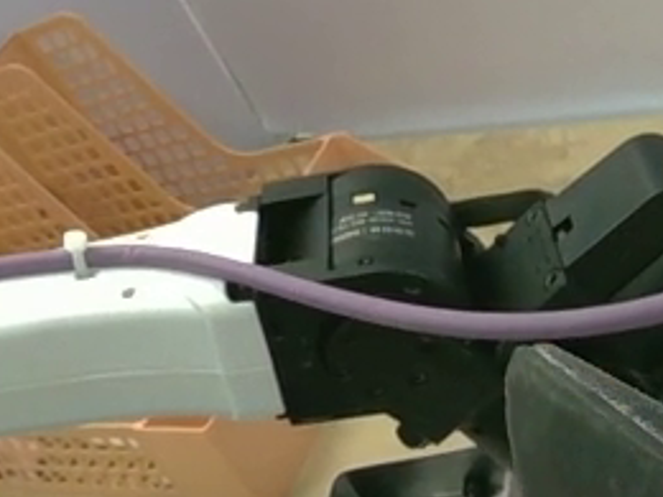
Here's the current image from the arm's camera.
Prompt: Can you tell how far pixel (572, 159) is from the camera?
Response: 36.0 inches

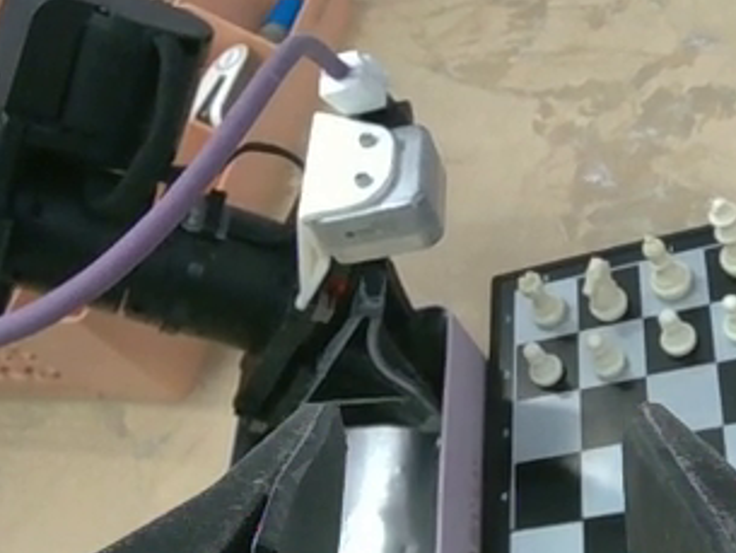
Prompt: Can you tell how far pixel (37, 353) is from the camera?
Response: 24.5 inches

